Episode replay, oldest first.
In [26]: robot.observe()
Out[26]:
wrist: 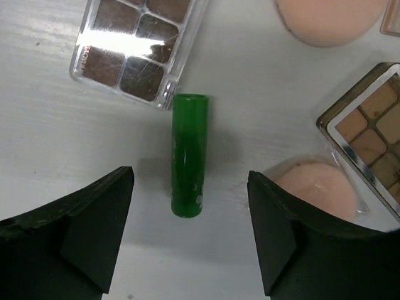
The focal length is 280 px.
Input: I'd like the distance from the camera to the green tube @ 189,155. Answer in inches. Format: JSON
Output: {"value_in": 5.7}
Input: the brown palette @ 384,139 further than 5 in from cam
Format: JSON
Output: {"value": true}
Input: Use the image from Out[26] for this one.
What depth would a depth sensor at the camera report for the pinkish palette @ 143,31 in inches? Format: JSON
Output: {"value_in": 5.4}
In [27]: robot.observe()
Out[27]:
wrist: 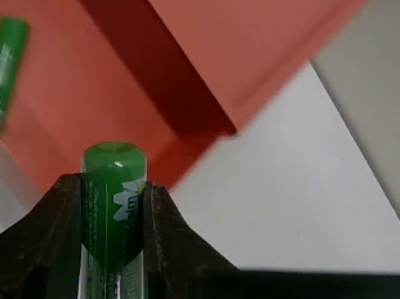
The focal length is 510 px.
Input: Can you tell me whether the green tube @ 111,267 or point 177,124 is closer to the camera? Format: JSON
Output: {"value": "green tube @ 111,267"}
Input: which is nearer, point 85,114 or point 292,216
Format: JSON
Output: {"value": "point 85,114"}
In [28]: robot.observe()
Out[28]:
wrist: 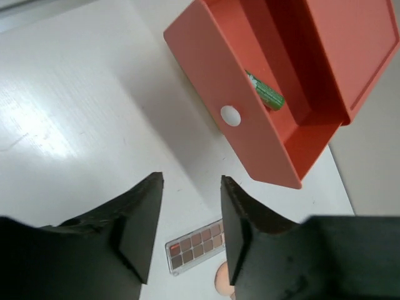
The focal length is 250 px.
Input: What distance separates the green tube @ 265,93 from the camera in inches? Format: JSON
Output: {"value_in": 9.9}
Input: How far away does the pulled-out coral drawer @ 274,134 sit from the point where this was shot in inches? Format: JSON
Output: {"value_in": 8.1}
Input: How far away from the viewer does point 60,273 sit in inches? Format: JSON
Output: {"value_in": 1.8}
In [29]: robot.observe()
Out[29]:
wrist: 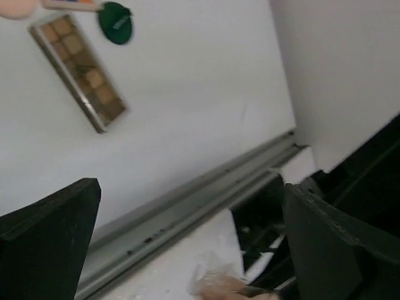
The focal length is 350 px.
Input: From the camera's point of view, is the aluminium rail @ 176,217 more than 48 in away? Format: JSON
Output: {"value": false}
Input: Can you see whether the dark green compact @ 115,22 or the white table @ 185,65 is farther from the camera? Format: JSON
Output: {"value": "white table"}
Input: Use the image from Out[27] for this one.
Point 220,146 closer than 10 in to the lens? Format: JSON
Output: {"value": false}
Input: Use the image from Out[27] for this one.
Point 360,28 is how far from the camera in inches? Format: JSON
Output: {"value_in": 22.3}
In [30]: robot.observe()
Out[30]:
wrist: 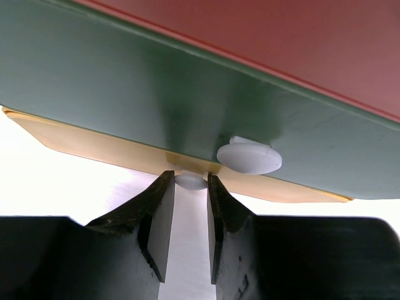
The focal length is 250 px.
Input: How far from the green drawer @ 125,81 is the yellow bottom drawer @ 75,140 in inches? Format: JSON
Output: {"value_in": 3.2}
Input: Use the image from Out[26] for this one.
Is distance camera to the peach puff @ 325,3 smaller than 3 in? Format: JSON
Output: {"value": false}
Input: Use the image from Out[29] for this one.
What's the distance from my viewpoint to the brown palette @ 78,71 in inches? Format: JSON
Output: {"value_in": 14.7}
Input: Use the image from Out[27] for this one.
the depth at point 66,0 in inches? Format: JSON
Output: {"value_in": 11.9}
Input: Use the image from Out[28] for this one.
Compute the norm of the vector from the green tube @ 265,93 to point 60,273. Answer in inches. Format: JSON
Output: {"value_in": 9.4}
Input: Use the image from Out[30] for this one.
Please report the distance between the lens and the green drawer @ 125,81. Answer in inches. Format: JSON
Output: {"value_in": 2.9}
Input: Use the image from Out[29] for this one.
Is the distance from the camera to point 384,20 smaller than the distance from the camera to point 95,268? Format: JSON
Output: {"value": false}
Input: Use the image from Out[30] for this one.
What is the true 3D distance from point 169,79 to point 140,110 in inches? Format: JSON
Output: {"value_in": 1.0}
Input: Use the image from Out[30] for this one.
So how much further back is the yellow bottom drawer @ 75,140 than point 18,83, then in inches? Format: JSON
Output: {"value_in": 2.1}
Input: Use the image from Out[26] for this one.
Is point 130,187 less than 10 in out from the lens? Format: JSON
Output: {"value": true}
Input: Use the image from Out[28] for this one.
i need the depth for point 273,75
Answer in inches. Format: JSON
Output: {"value_in": 11.7}
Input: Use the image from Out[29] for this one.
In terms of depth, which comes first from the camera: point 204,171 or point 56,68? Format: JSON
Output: {"value": "point 56,68"}
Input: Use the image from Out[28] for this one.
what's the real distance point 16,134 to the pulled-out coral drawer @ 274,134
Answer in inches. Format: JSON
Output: {"value_in": 11.0}
